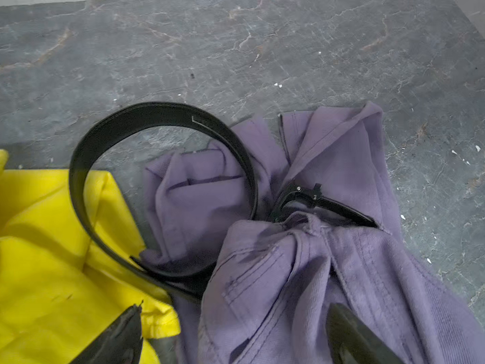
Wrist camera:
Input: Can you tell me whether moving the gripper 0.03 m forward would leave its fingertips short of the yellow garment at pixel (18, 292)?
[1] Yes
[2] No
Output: [1]
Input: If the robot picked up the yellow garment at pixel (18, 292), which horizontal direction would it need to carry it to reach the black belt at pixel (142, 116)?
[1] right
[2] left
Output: [1]
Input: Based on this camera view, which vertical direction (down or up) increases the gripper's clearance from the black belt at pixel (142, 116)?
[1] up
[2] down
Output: [2]
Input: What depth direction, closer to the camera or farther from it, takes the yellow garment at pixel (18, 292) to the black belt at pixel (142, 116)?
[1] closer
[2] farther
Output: [2]
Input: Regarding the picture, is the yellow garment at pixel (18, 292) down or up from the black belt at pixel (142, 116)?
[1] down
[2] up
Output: [1]
